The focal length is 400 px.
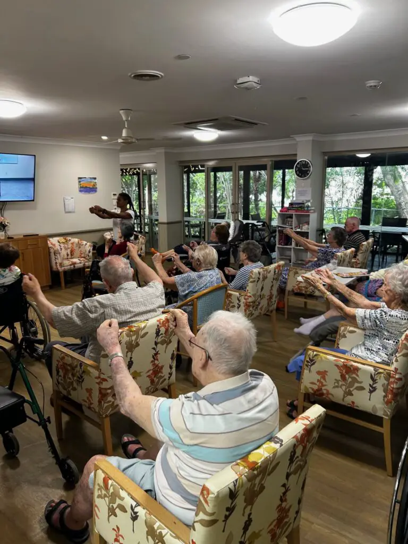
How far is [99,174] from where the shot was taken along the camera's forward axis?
25.4ft

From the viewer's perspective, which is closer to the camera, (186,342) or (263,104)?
(186,342)

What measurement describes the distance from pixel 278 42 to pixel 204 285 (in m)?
1.78

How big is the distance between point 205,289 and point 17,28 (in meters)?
2.05

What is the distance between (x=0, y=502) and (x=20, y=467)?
0.83ft

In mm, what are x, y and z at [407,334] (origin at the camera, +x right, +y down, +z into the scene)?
(1052, 323, 2066)

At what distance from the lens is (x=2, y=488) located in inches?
83.2

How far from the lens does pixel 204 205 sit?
30.0 feet

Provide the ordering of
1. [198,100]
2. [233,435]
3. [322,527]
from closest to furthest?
[233,435] → [322,527] → [198,100]

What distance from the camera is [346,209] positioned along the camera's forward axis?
7.24 meters

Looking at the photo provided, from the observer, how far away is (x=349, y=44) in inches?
95.0

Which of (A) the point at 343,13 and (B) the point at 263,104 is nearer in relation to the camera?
(A) the point at 343,13

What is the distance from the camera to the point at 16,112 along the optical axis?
4.02 metres

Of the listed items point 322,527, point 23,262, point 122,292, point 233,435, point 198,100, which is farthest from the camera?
point 23,262

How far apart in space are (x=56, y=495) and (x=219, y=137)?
6.14 metres

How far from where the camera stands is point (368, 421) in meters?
2.73

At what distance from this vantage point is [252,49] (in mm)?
2488

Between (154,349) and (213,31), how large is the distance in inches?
70.6

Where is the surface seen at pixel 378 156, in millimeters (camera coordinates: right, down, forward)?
(2945, -1941, 6734)

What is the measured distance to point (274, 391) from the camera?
1.30 m

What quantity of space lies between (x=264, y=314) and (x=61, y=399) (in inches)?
104

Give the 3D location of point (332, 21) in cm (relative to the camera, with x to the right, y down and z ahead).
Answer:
(63, -122, 195)
